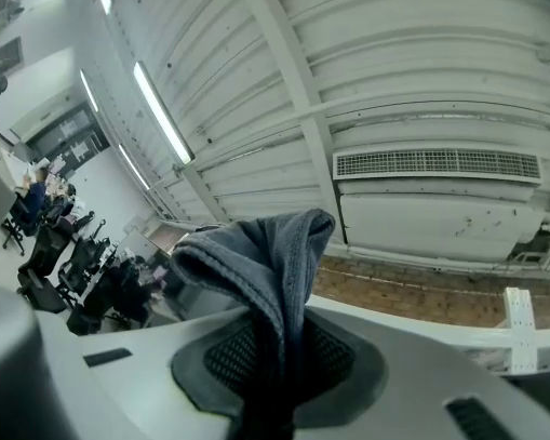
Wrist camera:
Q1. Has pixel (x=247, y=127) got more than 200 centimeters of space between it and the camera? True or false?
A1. false

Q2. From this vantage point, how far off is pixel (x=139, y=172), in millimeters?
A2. 3125 millimeters

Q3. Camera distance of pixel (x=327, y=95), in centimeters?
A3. 90.5 centimeters

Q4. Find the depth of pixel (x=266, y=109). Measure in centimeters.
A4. 118.8 centimeters

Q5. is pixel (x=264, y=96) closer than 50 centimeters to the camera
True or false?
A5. false

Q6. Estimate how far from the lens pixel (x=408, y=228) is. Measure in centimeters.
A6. 83.7 centimeters

